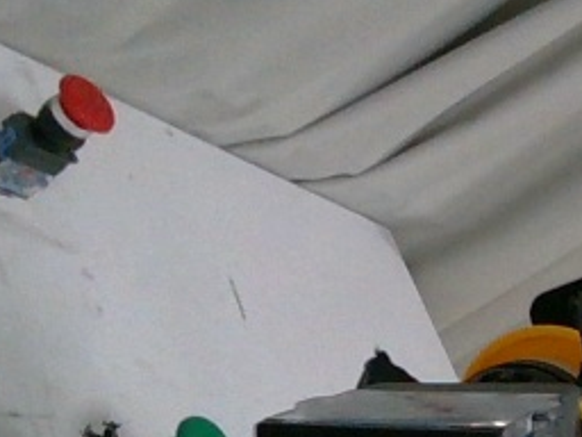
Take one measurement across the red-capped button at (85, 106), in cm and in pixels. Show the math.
Actual size ≈ 3.5 cm
Opposite edges: (61, 82), (108, 129)
Size in pixels = √((108 − 61)² + (129 − 82)²) = 66 px
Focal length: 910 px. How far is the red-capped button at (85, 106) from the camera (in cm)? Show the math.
Depth = focal length × actual size ÷ size in pixels = 910 × 3.5 ÷ 66 = 48.3 cm
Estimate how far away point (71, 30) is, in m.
0.591
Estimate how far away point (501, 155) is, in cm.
93.7
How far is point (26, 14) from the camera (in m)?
0.565
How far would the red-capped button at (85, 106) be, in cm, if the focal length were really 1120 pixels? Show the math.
Depth = focal length × actual size ÷ size in pixels = 1120 × 3.5 ÷ 66 = 59.4 cm
